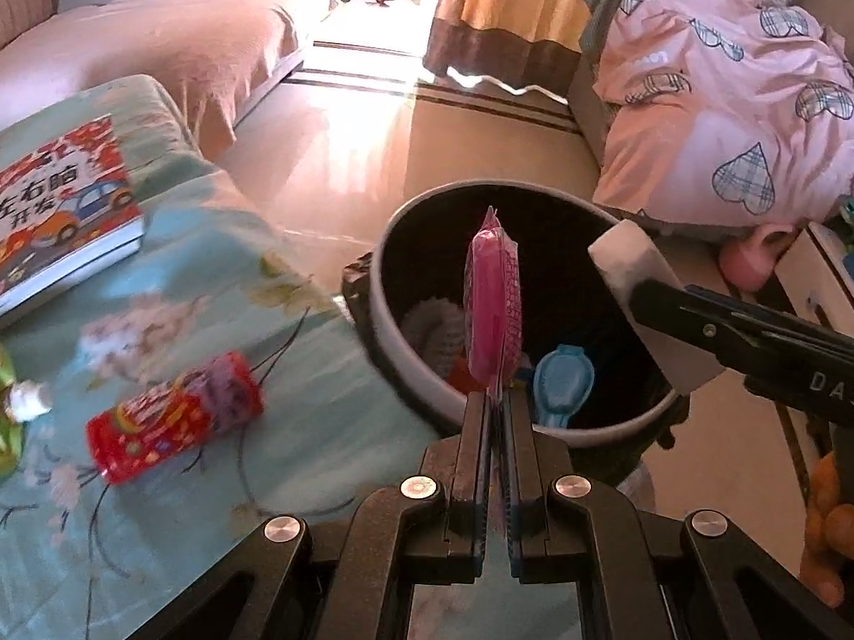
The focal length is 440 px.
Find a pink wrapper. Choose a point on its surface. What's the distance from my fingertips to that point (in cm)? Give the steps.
Where the fingertips would meet: at (489, 405), depth ≈ 13.1 cm
Pink wrapper: at (494, 334), depth ≈ 12.2 cm
Forward = object depth - fingertip depth = 12.2 - 13.1 = -0.9 cm
Right of the fingertips ≈ 0.1 cm
Down from the fingertips ≈ -2.2 cm
Straight-line distance = √(forward² + right² + down²) = √((-0.9)² + 0.1² + (-2.2)²) = 2.4 cm
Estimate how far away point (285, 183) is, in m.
1.032
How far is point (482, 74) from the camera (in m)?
1.742
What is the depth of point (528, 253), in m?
0.345
